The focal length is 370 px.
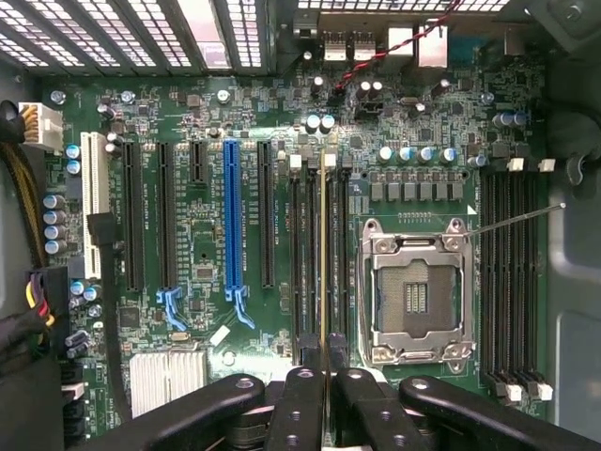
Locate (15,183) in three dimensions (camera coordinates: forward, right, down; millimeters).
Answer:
(208, -161, -26)

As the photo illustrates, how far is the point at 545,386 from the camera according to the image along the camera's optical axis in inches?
9.10

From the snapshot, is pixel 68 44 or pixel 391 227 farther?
pixel 391 227

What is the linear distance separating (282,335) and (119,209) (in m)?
0.130

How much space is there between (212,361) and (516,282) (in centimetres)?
20.3

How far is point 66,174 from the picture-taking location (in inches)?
8.88

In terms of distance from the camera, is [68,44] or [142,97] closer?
[68,44]

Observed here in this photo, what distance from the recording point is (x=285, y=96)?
0.765 feet

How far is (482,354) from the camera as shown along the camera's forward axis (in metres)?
0.242

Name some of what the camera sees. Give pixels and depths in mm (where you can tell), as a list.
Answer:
- empty processor socket (416, 291): 238 mm
- motherboard (207, 245): 233 mm
- ram (323, 262)

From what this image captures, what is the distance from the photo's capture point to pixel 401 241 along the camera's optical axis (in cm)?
23.7

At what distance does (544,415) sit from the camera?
0.249 metres

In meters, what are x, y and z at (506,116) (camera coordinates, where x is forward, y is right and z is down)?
(0.234, 0.132, -0.072)

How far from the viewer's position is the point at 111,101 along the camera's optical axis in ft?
0.744

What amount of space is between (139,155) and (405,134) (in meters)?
0.168

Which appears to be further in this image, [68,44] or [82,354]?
[82,354]

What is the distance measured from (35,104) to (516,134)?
29.3 centimetres

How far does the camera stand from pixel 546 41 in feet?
0.759
